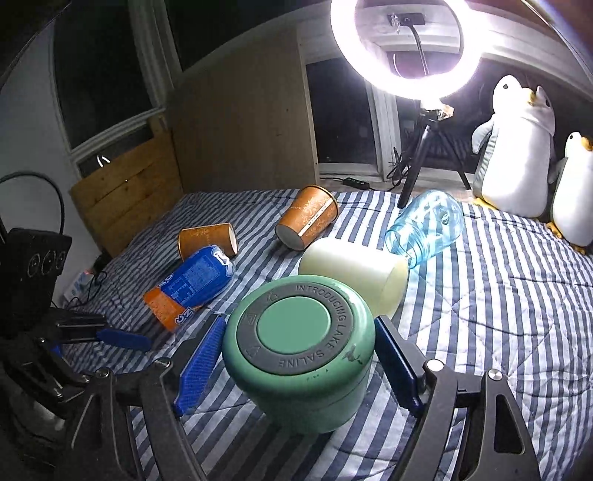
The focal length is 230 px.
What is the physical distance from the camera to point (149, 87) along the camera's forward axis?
0.535m

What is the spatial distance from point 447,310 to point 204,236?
332 mm

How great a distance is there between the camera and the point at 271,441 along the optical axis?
0.467 ft

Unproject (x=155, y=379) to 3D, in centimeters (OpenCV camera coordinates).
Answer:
(-5.0, 4.4, 6.1)

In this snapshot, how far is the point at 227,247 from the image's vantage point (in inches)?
13.01

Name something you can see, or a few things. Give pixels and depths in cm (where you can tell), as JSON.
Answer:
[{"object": "ring light", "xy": [404, 44]}, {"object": "clear blue jar", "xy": [426, 226]}, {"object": "green cup", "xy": [300, 355], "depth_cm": 8.9}]

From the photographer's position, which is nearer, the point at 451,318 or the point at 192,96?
the point at 451,318

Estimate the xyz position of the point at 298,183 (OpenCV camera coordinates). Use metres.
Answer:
(0.002, -0.161, 0.489)

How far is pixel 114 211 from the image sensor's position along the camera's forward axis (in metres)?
0.524

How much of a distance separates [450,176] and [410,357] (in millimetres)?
499

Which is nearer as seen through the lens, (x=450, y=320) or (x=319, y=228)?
(x=450, y=320)

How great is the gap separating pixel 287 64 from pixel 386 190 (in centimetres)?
34.6

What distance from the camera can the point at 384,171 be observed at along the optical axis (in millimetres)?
465

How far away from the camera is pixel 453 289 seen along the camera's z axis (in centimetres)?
21.3

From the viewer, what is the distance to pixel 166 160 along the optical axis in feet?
2.150

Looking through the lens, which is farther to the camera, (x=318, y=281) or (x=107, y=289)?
(x=107, y=289)

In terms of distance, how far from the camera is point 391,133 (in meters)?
0.415

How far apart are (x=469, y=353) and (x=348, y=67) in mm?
559
